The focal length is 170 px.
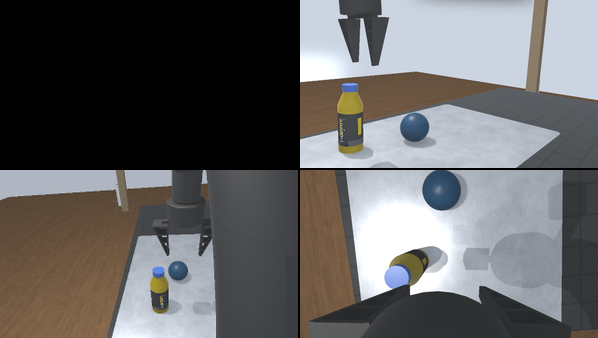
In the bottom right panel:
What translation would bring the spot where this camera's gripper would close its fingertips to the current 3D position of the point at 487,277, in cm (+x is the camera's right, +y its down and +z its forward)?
(8.3, 1.2, 18.7)

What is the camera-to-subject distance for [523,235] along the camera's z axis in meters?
0.344

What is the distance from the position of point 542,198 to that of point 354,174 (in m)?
0.363

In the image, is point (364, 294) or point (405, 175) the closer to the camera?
point (405, 175)

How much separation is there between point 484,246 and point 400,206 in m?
0.180

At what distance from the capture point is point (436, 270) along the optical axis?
35.2 cm

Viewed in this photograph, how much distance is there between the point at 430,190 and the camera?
275 millimetres

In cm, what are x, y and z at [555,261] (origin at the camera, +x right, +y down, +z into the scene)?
(21.4, 1.5, 35.0)

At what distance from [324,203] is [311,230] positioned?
17.0cm

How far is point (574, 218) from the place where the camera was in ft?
1.119

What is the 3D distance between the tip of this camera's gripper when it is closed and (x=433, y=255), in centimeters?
18.7

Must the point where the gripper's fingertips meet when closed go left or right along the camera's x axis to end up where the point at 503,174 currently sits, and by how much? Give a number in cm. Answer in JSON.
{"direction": "right", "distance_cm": 10.7}

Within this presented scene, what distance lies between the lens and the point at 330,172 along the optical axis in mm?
945

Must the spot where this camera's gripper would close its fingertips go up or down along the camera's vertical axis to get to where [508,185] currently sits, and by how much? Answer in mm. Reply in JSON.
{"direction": "up", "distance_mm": 166}

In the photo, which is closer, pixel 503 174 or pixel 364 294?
pixel 503 174

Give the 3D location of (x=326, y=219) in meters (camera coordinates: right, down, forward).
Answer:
(-0.682, -0.190, 0.972)

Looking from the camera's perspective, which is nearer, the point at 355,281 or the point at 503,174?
the point at 503,174

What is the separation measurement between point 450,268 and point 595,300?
30.5 centimetres

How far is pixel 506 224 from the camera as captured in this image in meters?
0.342

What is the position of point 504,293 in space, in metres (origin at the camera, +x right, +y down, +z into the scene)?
(0.113, 0.079, 0.357)

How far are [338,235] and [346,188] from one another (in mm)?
772

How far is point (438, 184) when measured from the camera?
27.0cm

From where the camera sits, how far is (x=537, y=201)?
1.107 feet

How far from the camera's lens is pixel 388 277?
21.3 centimetres

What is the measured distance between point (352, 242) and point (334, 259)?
2.623 ft
